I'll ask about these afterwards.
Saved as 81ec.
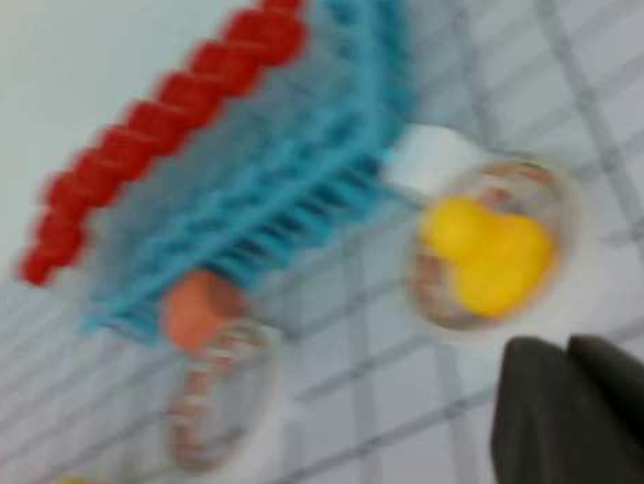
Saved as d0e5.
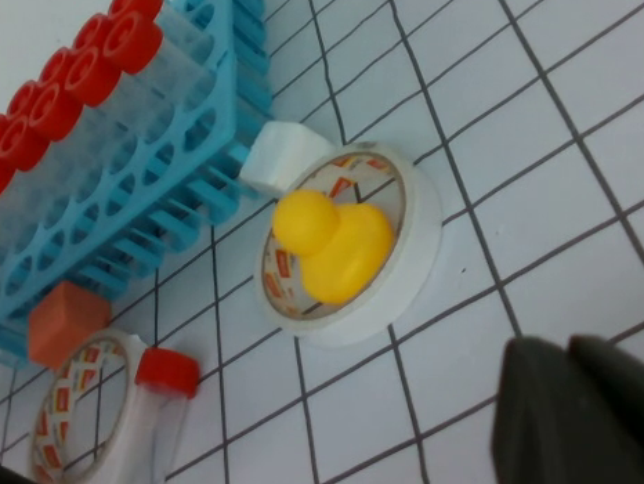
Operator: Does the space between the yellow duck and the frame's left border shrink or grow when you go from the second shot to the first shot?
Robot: grow
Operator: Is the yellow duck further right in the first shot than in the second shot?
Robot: yes
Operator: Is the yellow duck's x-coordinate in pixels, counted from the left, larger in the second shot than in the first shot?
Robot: no
